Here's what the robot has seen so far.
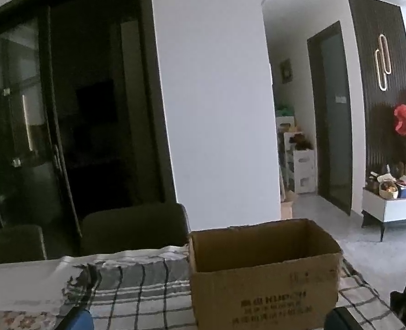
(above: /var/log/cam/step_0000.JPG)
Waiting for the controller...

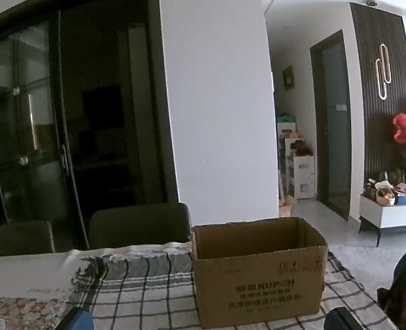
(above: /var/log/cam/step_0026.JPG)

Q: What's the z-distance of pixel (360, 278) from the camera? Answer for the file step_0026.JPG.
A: 165 centimeters
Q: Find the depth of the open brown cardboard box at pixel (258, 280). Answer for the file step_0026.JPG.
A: 43 centimeters
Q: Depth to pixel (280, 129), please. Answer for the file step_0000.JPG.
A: 407 centimeters
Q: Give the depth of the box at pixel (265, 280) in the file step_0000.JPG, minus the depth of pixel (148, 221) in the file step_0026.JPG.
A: -57 centimeters
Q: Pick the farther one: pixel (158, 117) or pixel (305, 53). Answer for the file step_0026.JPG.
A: pixel (305, 53)
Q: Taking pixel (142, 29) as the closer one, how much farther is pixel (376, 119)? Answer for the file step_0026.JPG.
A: 64 centimeters
